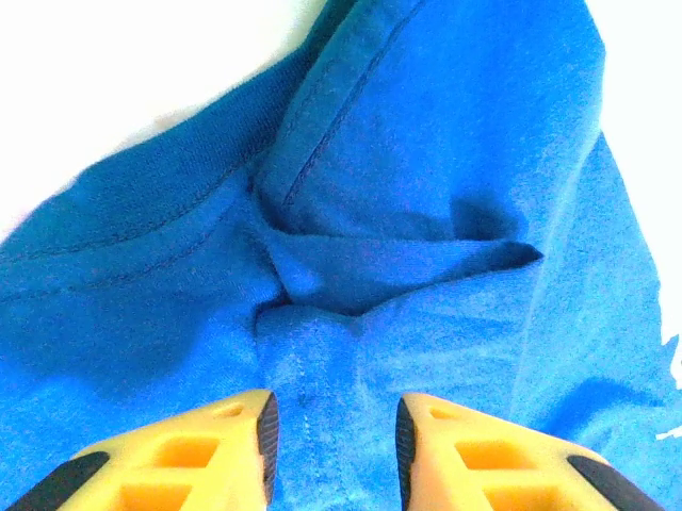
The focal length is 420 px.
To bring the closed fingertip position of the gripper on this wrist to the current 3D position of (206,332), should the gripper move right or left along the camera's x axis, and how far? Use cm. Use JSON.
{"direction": "left", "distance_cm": 3.4}

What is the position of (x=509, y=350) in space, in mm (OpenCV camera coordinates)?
(58, 30, 138)

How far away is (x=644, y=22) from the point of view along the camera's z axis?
0.537ft

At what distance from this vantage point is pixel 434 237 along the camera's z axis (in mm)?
122

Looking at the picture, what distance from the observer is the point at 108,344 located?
0.102 metres

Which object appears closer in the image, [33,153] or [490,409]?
[33,153]

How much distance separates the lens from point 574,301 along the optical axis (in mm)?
190

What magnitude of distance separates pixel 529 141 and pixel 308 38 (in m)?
0.071

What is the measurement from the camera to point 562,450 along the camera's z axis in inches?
2.59

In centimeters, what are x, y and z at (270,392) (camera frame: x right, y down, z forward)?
(-1.3, 2.8, 8.8)

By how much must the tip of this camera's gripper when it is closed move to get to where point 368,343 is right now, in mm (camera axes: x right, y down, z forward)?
(9, -10, 27)

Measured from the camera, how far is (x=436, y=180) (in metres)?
0.118

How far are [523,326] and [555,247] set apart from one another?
52mm

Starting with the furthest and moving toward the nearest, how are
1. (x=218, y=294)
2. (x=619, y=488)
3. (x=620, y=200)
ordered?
(x=620, y=200), (x=218, y=294), (x=619, y=488)

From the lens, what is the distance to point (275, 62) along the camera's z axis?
10.5cm

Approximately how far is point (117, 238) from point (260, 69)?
5.4 centimetres

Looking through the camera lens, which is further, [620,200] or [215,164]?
[620,200]

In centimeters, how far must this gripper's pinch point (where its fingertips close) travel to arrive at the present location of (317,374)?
2.6

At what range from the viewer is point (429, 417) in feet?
0.252

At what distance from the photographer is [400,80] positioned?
10.3 cm

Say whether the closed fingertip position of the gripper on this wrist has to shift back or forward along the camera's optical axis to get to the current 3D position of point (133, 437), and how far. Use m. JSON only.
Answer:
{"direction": "back", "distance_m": 0.024}

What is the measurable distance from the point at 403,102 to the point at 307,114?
2.7cm

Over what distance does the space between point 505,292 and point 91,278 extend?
112mm

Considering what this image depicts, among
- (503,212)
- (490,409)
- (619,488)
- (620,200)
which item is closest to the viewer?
(619,488)

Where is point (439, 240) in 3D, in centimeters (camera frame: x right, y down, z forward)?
(3.1, -0.6, 12.3)

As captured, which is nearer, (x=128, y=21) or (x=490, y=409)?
(x=128, y=21)

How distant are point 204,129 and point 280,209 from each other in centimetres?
2.5
